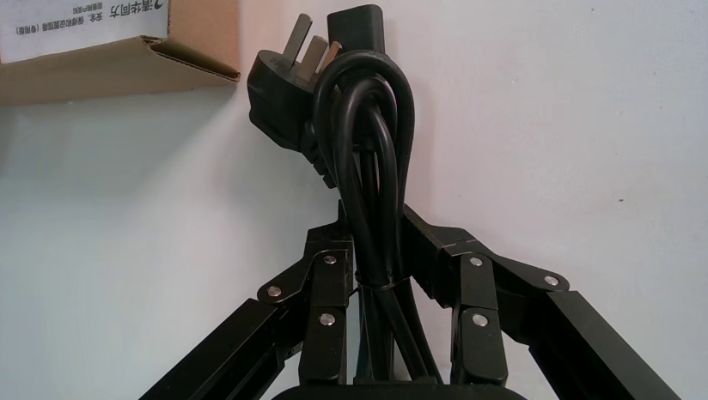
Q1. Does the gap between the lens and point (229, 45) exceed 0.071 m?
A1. yes

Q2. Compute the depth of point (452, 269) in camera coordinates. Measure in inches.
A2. 4.7 in

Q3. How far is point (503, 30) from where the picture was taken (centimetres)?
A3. 15.3 cm

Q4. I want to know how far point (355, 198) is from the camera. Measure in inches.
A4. 5.2 in

